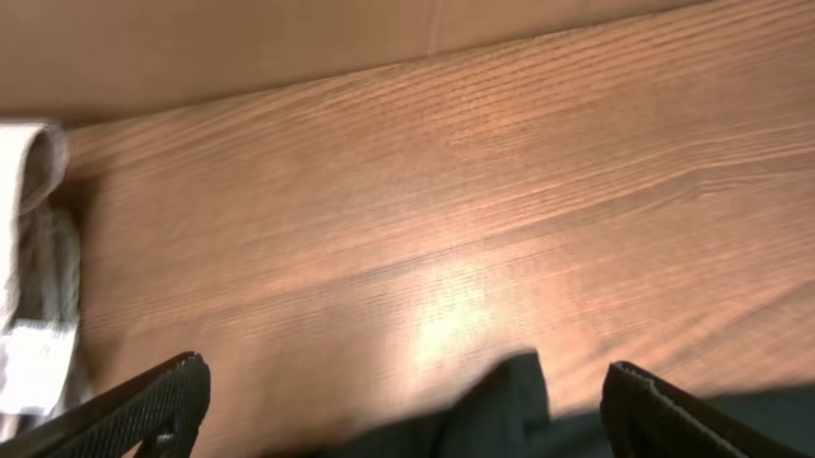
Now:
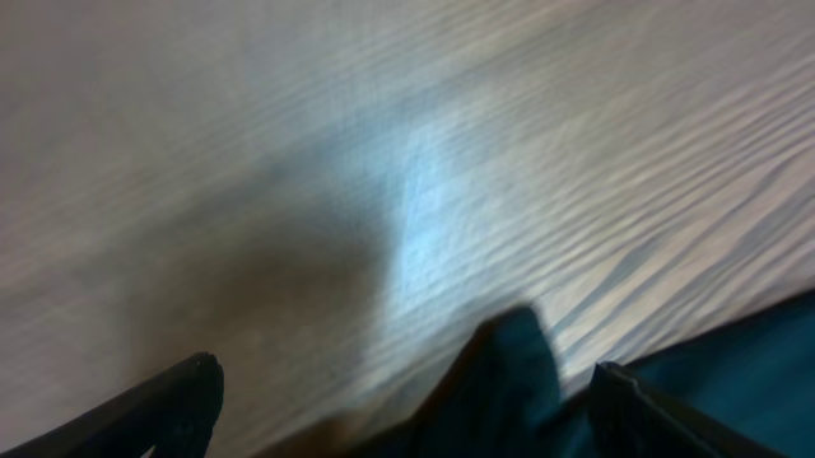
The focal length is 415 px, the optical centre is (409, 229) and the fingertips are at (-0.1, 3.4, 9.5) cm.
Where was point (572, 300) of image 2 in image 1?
[562, 365]
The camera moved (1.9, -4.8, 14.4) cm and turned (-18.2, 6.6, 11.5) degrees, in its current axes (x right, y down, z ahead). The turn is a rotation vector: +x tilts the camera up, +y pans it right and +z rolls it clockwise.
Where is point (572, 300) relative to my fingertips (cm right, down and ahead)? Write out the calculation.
Match in image 1: (562, 365)
Lens distortion: small
Corrected for the turn = (562, 365) rotated by (18.2, -6.6, -11.5) degrees = (514, 201)
Disparity in y = 201 - 300 = -99 px
Pixels from centre = 201 - 229 = -28 px
Depth = (focal length * move down - pixels from centre * move ahead) / disparity = (415 * (-4.8) - (-28) * 14.4) / (-99) = (-1992 - (-403.2)) / (-99) = -1588.8 / (-99) = 16.0 cm
Right of the camera = (x - centre x) * depth / focal length = (572 - 409) * 16.0 / 415 = 6.3 cm
Down from the camera = (y - centre y) * depth / focal length = (300 - 229) * 16.0 / 415 = 2.7 cm
Offset = (right, down, depth) - fingertips = (6.3, 2.7, 16.0) - (-0.1, 3.4, 9.5) = (6.4, -0.7, 6.5) cm
Between the fingers? no
